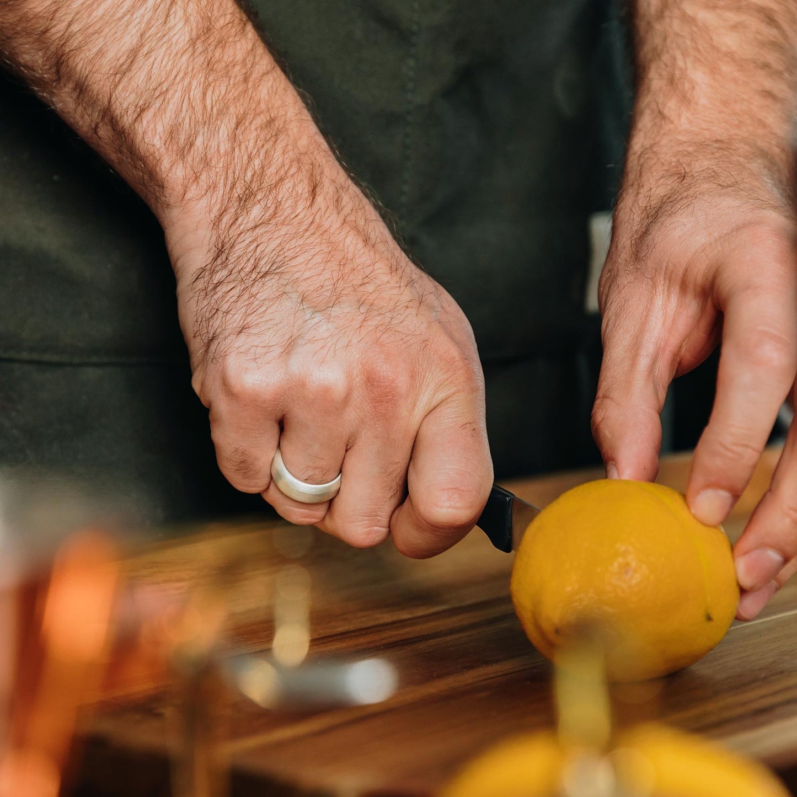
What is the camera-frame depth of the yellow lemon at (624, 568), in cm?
70.4
